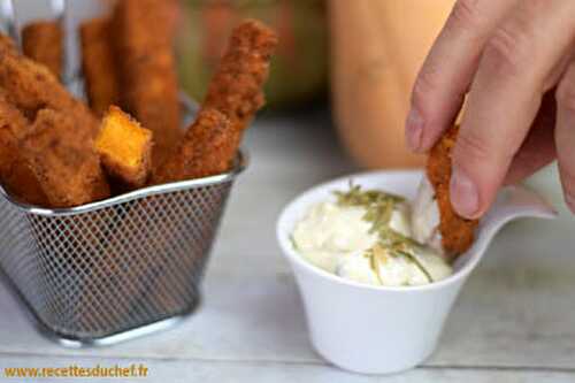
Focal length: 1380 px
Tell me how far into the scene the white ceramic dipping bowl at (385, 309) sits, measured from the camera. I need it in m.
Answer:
That's 0.448 m.
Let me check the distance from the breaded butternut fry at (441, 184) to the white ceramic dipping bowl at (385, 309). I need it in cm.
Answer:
I get 4.5 cm.
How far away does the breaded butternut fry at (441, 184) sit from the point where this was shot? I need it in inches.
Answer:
Roughly 17.9 in from the viewpoint.
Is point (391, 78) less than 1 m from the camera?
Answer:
yes
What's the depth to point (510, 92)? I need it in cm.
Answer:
Somewhere near 41.6 cm.
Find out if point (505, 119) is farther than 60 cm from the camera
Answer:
no
